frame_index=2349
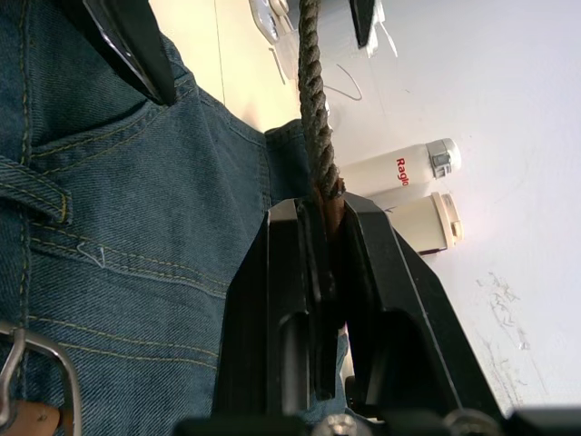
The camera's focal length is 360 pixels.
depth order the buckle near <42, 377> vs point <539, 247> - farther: point <539, 247>
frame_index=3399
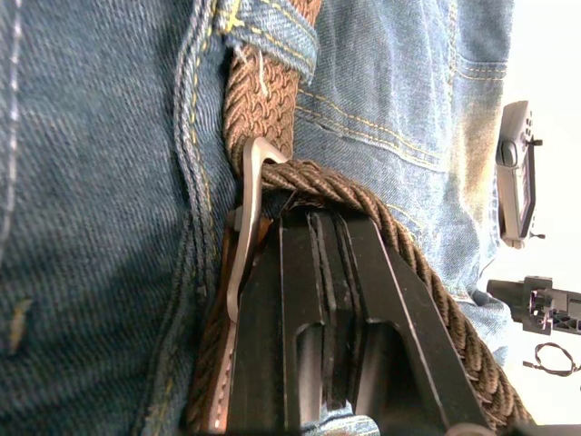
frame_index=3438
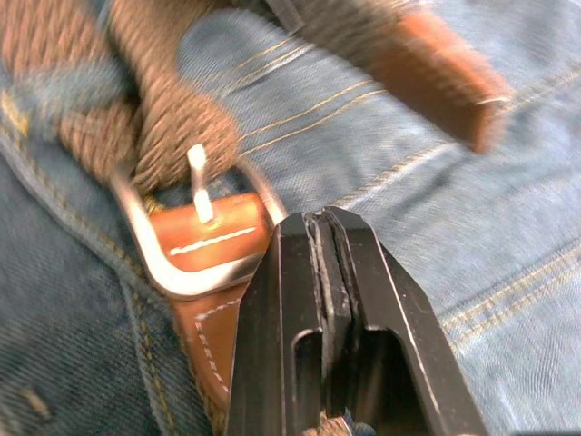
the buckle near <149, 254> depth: 8.7 cm
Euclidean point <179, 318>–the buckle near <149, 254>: 1.7 cm
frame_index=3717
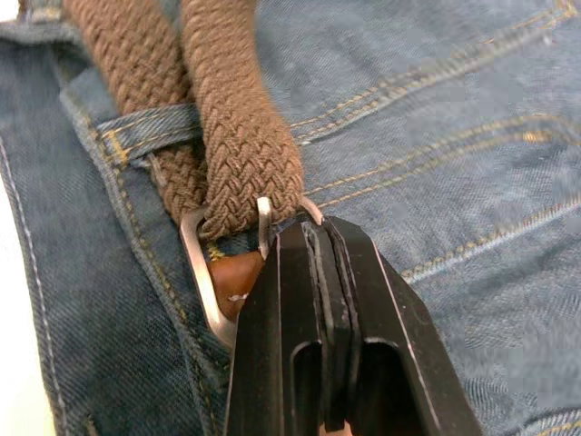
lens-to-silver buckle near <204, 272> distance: 8.9 cm
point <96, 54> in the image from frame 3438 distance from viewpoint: 10.9 cm
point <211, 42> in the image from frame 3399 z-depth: 8.3 cm
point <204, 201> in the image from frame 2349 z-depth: 23.7 cm
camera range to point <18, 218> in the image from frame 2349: 11.9 cm
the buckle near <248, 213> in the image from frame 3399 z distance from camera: 8.0 cm
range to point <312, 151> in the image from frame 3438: 13.5 cm
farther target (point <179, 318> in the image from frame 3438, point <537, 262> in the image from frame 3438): point <537, 262> in the image from frame 3438
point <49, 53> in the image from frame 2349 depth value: 14.8 cm
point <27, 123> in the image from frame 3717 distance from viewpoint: 12.2 cm
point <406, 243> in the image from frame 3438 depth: 12.4 cm
